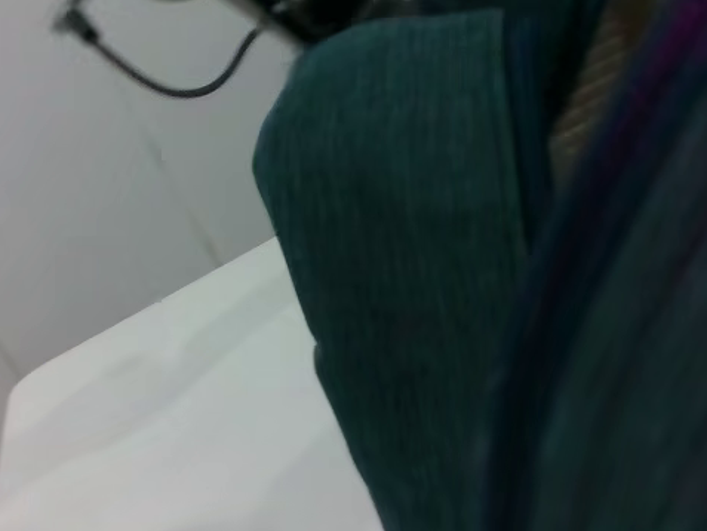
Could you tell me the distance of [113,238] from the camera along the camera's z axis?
4.875ft

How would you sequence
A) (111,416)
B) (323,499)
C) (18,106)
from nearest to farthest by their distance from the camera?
(323,499) < (111,416) < (18,106)

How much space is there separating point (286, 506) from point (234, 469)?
0.056 meters

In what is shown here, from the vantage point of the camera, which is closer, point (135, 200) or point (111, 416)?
point (111, 416)

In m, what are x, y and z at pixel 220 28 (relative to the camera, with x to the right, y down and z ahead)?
(-0.210, -0.373, 1.432)

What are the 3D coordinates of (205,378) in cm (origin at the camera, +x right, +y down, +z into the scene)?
(-9.1, 7.0, 54.9)

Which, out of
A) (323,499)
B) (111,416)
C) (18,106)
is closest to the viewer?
(323,499)

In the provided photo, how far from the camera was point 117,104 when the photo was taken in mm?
1433

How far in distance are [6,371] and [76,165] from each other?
1.209 feet

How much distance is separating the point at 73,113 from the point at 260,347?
0.988 m

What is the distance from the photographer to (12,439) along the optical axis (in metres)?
0.592

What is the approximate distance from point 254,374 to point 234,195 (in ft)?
3.306

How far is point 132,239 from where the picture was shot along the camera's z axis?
4.898ft

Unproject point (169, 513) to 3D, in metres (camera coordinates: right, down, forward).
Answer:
(-0.088, 0.119, 0.429)

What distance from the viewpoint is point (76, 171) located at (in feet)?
4.742

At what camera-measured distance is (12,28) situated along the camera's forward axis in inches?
54.02

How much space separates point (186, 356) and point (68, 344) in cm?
99.7

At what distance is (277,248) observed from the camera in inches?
28.16

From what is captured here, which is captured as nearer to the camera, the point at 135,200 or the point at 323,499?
the point at 323,499

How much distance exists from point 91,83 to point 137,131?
3.86 inches

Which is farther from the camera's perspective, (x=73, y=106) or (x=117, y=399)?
(x=73, y=106)

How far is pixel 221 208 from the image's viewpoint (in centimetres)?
150.9

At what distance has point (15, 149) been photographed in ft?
4.655
